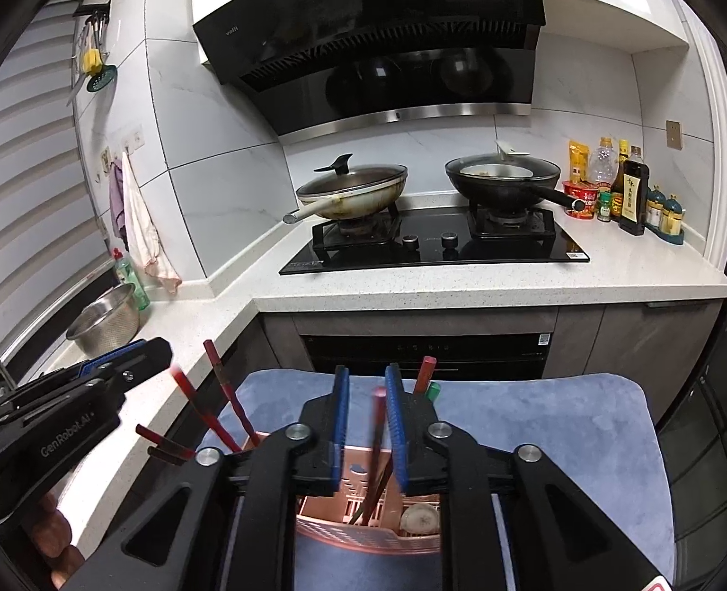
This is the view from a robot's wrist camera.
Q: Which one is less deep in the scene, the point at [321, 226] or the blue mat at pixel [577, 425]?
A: The blue mat at pixel [577, 425]
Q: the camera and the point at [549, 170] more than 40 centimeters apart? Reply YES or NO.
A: YES
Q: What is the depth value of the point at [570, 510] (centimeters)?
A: 4.2 centimeters
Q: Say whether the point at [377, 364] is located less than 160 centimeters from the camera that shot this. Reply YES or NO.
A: YES
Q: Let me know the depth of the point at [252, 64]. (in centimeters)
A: 58.6 centimeters
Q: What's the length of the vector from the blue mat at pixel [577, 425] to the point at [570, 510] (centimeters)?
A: 36.2 centimeters
